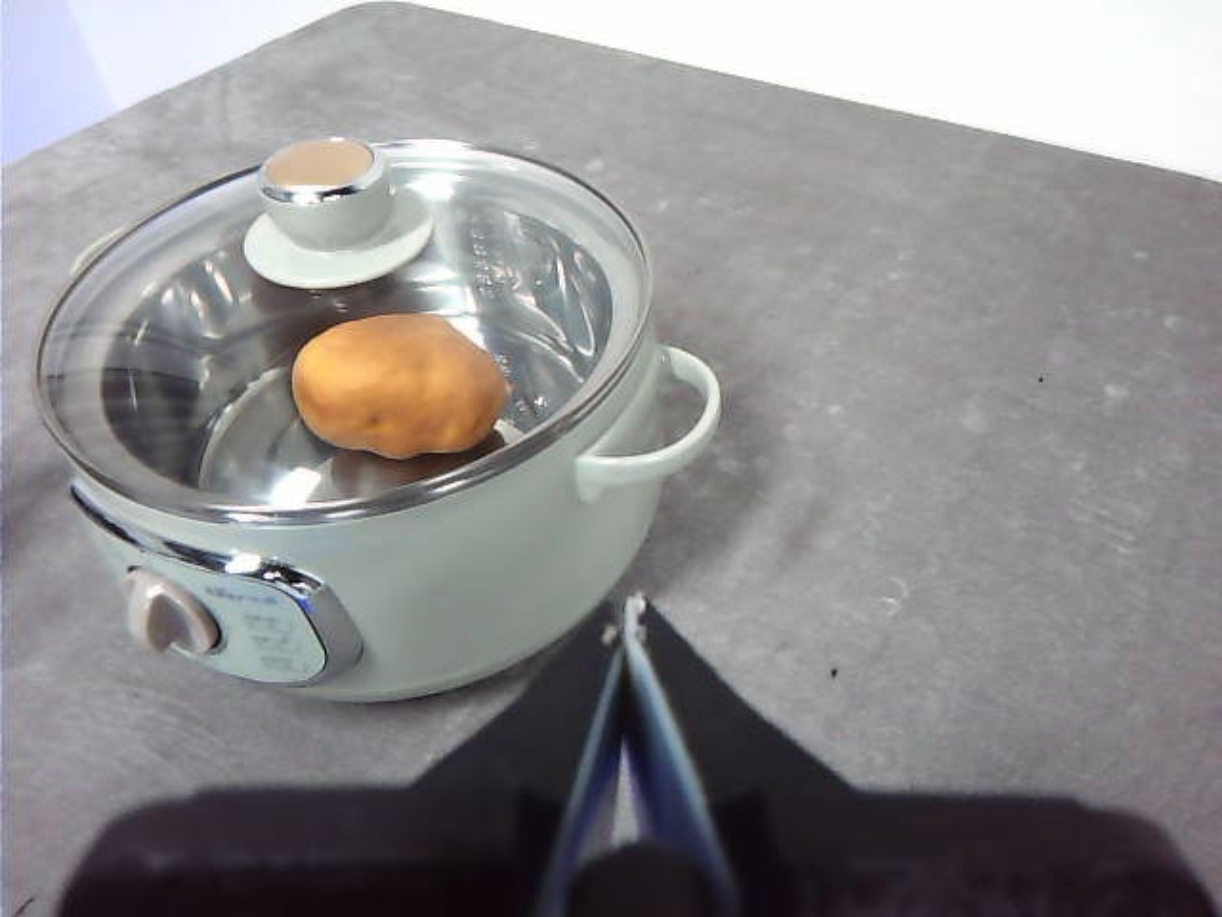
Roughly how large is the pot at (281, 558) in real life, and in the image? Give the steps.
Real span ≈ 21.8 cm
Edges: (95, 538), (648, 300)
Span in the image = √((648 − 95)² + (538 − 300)²) = 602 px
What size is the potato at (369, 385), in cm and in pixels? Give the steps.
Real span ≈ 9.2 cm
Edges: (293, 385), (506, 385)
Span in the image = 506 − 293 = 213 px
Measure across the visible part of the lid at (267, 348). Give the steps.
Real span ≈ 23.3 cm
Edges: (39, 389), (648, 281)
Span in the image = √((648 − 39)² + (389 − 281)²) = 619 px
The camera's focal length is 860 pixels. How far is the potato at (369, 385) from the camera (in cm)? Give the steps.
Depth = focal length × real span / span in the image = 860 × 9.2 / 213 = 37.1 cm
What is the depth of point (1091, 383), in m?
0.495
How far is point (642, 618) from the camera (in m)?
0.124
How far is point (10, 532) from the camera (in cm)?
44.5
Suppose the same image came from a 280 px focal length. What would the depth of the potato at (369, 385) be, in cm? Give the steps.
Depth = focal length × real span / span in the image = 280 × 9.2 / 213 = 12.1 cm
